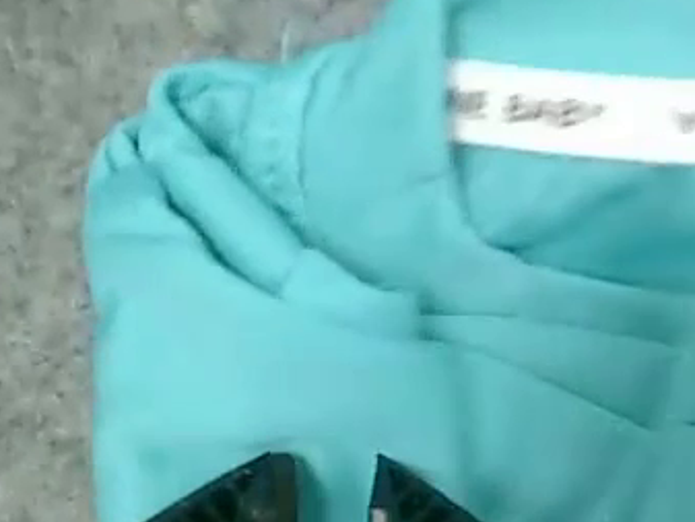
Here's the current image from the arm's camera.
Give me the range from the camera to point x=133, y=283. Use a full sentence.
From the lens, point x=133, y=283 is about 12 centimetres away.
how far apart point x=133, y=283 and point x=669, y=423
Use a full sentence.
The direct distance between point x=133, y=283 and point x=669, y=423 works out to 8 centimetres.
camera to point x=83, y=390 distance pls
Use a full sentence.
The estimated depth of point x=83, y=390 from the camera is 14 centimetres.
